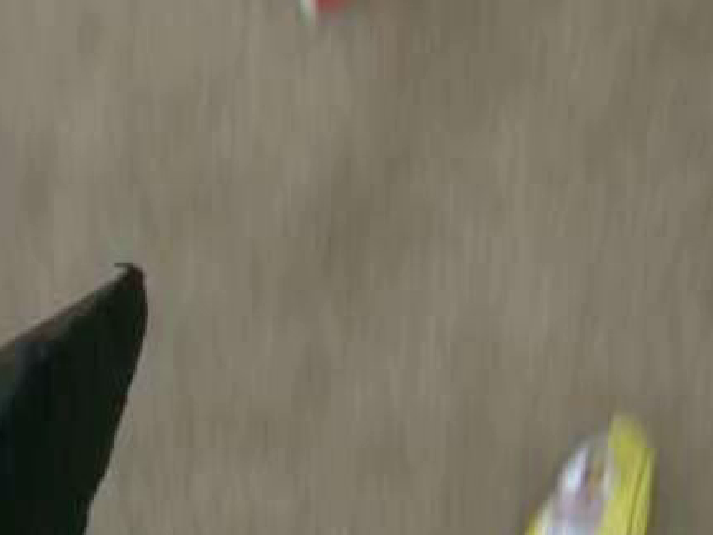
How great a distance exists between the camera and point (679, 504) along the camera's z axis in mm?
337

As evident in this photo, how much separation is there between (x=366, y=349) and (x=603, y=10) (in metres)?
0.183

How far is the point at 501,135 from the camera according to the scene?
394 mm

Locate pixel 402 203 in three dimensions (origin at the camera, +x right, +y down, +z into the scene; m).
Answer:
(0.022, -0.023, 0.391)

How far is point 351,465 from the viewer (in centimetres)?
36.0

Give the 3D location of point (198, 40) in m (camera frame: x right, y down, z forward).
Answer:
(-0.085, -0.091, 0.431)

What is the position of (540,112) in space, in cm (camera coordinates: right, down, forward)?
(9.3, -5.8, 39.5)

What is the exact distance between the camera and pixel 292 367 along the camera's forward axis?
37.6 cm

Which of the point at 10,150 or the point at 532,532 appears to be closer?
the point at 532,532

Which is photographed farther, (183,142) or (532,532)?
(183,142)

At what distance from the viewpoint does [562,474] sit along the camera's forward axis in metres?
0.347

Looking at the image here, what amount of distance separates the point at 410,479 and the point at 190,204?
0.154 m

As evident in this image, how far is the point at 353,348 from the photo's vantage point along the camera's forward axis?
375 millimetres

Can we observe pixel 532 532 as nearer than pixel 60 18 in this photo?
Yes

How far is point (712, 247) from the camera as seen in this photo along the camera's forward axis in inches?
14.40

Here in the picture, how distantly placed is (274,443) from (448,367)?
85mm

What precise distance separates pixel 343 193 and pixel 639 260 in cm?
14.7

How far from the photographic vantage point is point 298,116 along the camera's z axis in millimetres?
412

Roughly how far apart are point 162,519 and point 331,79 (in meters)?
0.185

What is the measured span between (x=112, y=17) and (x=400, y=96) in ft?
0.537

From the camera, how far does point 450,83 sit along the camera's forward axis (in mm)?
406
